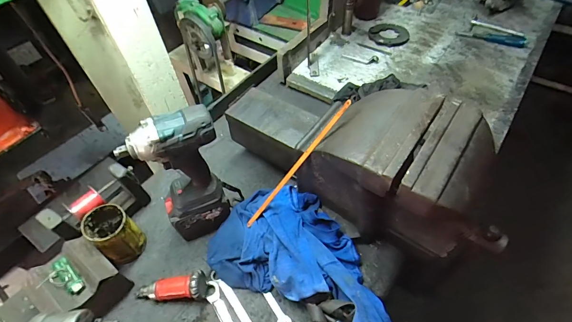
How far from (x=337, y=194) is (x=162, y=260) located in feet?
1.26

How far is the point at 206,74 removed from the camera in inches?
46.06

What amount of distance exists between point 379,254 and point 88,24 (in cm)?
98.0

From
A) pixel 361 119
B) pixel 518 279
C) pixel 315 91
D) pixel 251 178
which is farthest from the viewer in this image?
pixel 518 279

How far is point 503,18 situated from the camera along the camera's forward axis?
3.598 ft

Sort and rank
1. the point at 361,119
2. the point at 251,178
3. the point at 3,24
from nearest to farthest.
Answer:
1. the point at 361,119
2. the point at 251,178
3. the point at 3,24

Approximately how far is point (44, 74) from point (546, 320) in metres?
3.30

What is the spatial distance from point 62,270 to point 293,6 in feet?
4.12

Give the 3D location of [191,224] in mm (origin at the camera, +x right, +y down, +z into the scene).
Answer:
(-187, 126, 632)

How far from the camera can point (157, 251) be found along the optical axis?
0.67 metres

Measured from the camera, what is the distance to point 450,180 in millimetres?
423

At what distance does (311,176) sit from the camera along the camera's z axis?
623 mm

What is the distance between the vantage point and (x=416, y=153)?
0.45 metres

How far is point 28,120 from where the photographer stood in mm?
731

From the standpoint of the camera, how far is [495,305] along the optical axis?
1.48 meters

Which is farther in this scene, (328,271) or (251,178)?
(251,178)

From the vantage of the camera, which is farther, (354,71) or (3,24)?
(3,24)

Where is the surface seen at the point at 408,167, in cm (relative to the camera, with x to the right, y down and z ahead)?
(16.7, 0.9, 43.0)

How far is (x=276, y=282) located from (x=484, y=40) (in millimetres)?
985

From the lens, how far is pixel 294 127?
65.7cm

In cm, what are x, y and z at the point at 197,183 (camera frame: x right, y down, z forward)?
(-16.4, 4.1, 59.1)

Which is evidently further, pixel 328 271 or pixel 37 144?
pixel 37 144

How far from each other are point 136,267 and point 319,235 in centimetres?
37.7
